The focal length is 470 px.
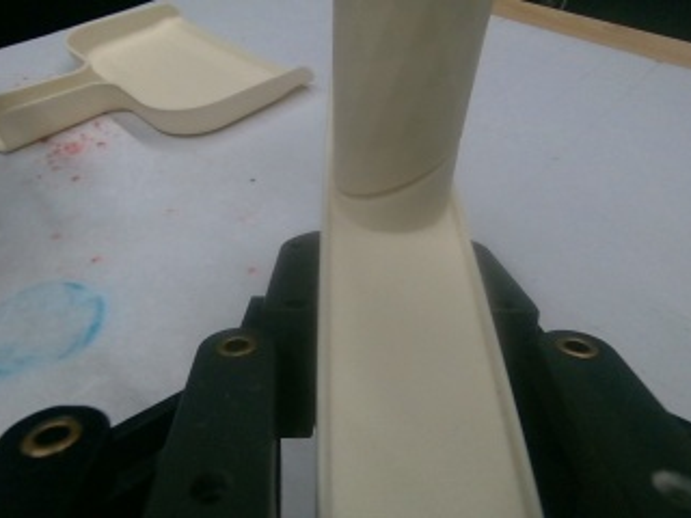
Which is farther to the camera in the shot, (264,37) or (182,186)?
(264,37)

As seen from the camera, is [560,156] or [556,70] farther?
[556,70]

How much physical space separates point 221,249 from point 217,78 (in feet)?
0.539

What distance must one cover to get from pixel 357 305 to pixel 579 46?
0.349 meters

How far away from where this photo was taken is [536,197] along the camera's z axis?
0.228 meters

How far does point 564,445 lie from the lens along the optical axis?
0.060 m

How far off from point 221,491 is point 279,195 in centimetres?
19.4

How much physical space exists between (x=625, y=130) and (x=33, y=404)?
0.313 metres

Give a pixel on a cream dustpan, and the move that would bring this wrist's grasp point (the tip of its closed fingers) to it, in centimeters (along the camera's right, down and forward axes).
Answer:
(169, 67), offset (-13.3, -14.5, 21.9)

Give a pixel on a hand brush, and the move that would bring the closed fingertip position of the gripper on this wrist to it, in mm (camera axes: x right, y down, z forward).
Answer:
[407,365], offset (2, 9, -37)

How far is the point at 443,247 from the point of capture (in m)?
0.093

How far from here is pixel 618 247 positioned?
20.5 centimetres

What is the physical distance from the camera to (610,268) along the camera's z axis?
0.643 feet

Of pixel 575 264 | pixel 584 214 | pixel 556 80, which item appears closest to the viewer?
pixel 575 264

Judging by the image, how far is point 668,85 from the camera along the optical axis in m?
0.299

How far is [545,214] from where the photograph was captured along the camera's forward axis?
0.220 metres

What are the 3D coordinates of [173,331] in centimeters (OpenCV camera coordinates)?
(-6.6, 2.8, 18.0)

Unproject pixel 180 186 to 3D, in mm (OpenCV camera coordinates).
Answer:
(-85, -37, 240)

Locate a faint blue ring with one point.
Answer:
[39, 326]

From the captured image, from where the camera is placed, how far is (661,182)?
23.4cm
